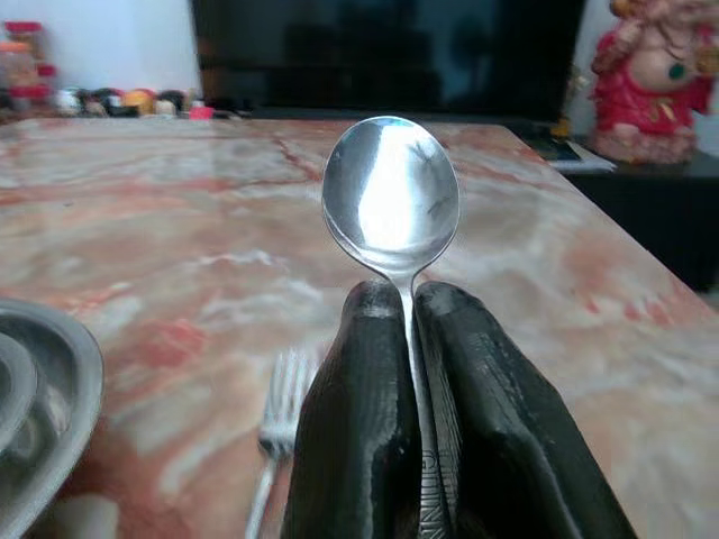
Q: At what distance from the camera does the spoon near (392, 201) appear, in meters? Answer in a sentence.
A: That's 0.127 metres.
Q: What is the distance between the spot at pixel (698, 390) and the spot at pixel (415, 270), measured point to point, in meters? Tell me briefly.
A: Somewhere around 0.191 metres.
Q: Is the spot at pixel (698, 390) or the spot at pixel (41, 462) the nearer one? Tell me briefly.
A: Should be the spot at pixel (41, 462).
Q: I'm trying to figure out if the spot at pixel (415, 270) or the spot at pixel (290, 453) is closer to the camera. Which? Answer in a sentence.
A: That's the spot at pixel (415, 270).
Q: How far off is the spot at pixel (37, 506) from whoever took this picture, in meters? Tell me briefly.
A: Depth: 0.124 metres.
